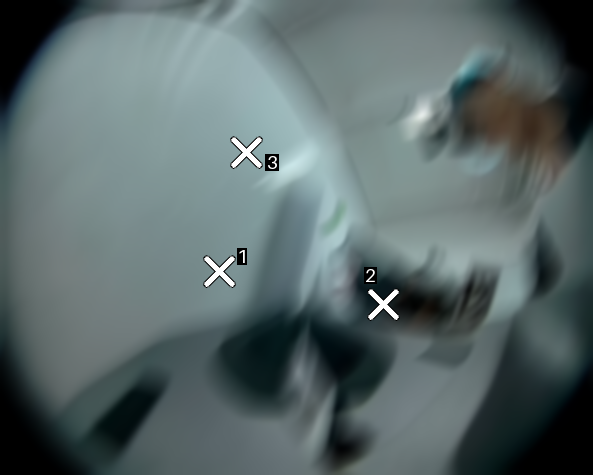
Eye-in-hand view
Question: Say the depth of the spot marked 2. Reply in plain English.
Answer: 15.7 centimeters.

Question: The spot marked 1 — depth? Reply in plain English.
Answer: 7.8 centimeters or so.

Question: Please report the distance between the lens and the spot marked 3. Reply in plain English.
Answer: Estimated at 10.4 centimeters.

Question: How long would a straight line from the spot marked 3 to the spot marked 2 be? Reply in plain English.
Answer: About 23.0 centimeters, straight-line.

